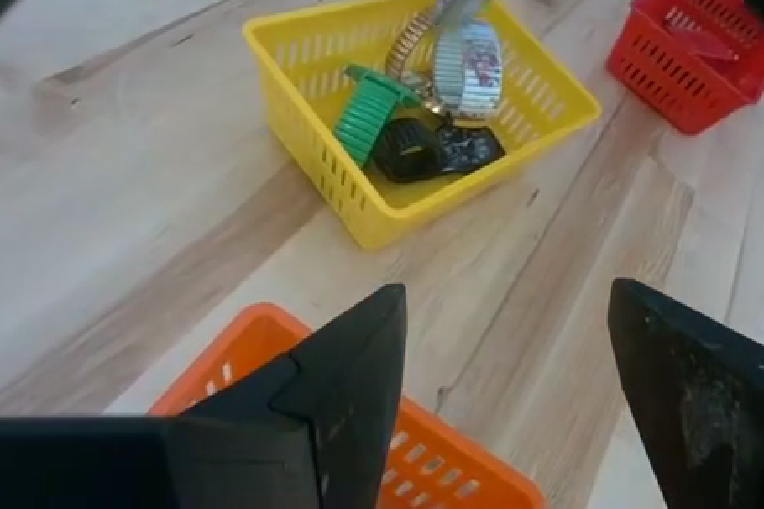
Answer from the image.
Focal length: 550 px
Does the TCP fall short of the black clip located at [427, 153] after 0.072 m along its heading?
Yes
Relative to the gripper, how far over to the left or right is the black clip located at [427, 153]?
3.0 cm to the left
